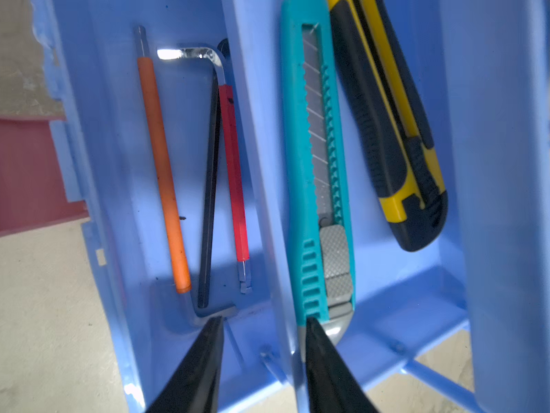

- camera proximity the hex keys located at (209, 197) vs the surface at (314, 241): The surface at (314, 241)
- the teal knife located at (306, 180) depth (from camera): 10.9 cm
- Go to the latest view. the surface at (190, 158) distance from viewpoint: 16.3 cm
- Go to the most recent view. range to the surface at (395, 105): 12.8 cm
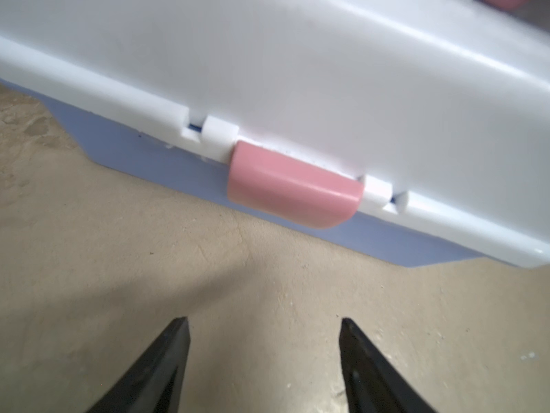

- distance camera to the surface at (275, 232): 16.0 cm
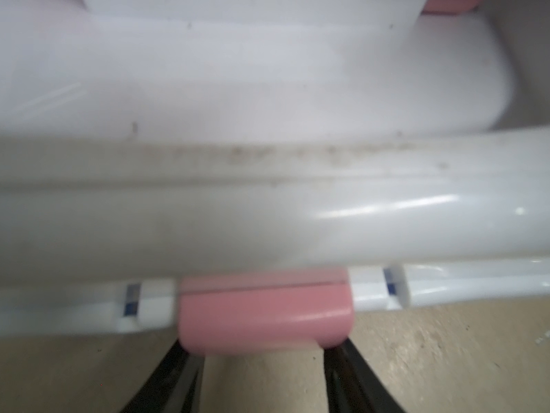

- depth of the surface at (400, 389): 13.8 cm
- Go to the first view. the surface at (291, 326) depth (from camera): 9.0 cm
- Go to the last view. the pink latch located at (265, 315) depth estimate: 6.5 cm
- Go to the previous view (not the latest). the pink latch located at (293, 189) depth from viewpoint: 8.0 cm
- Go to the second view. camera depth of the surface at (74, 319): 11.5 cm
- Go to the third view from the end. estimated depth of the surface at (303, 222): 11.0 cm
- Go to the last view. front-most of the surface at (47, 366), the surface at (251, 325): The surface at (251, 325)
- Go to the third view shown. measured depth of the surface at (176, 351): 7.0 cm
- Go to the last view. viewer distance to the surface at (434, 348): 14.9 cm
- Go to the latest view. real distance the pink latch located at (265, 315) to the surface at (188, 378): 2.9 cm
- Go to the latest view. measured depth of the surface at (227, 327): 6.3 cm
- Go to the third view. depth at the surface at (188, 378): 6.7 cm
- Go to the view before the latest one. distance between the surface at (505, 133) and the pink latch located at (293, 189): 6.0 cm
